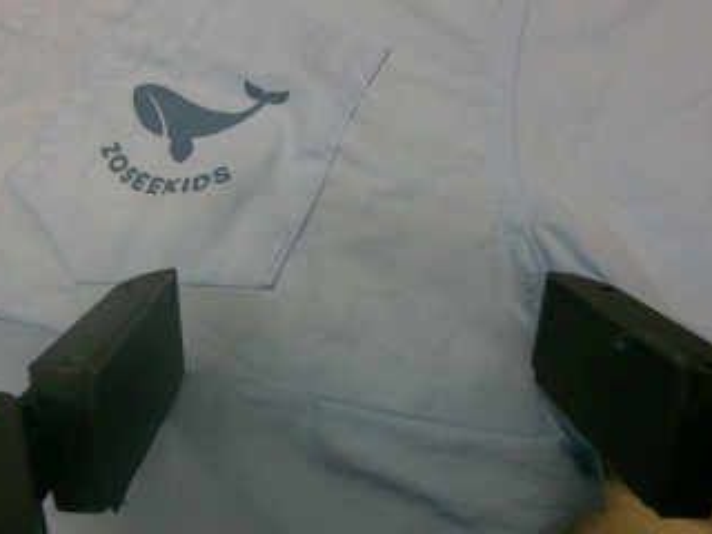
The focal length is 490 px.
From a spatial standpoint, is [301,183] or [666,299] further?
[301,183]

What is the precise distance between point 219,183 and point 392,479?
0.273 feet

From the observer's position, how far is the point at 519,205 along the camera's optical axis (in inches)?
4.72

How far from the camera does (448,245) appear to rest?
116 millimetres

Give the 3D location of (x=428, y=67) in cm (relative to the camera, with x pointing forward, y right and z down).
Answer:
(14.1, 2.0, -5.7)

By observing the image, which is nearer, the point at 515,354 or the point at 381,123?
the point at 515,354

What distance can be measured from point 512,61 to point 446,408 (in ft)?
0.338

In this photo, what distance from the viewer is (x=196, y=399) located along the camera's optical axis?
90mm

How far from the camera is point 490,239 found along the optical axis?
11.7cm

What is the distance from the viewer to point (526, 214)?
4.61 inches

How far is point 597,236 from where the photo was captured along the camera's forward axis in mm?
104

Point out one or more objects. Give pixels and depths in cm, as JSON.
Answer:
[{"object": "chest pocket", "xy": [203, 181], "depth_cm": 12.6}]

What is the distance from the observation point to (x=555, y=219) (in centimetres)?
11.0

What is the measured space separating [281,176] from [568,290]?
0.244ft

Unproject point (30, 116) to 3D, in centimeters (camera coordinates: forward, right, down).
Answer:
(13.6, -9.8, -4.5)

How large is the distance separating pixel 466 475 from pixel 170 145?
4.31 inches

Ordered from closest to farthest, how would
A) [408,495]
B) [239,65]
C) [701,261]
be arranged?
[408,495] < [701,261] < [239,65]

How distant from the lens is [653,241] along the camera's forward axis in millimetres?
117
